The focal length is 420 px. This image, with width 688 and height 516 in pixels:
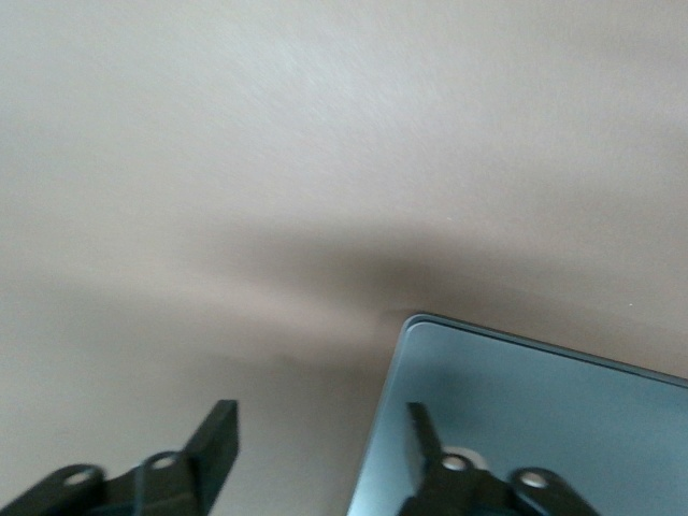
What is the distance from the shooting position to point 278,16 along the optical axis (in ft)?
0.634

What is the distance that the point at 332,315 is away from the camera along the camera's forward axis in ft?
0.730

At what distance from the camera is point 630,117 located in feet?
0.642

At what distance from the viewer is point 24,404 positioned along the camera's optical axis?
0.795 ft

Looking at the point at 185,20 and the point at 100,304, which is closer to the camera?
the point at 185,20

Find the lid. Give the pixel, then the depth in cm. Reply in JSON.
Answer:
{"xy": [538, 419], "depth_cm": 22.4}

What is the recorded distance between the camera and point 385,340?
0.735 ft

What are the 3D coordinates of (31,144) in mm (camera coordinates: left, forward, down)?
(161, 211, -60)

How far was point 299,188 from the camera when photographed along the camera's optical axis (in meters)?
0.209

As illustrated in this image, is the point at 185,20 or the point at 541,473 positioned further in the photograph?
the point at 185,20

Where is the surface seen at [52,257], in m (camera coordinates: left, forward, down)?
(0.159, 0.223, -0.003)

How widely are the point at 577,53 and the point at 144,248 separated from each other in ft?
0.766

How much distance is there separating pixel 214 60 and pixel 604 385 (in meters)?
0.258

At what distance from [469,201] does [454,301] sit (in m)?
0.052

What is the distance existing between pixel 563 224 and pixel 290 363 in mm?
160

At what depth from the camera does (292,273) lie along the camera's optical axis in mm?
219

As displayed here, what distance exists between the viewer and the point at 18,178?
0.215m

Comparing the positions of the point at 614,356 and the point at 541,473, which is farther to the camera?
the point at 614,356
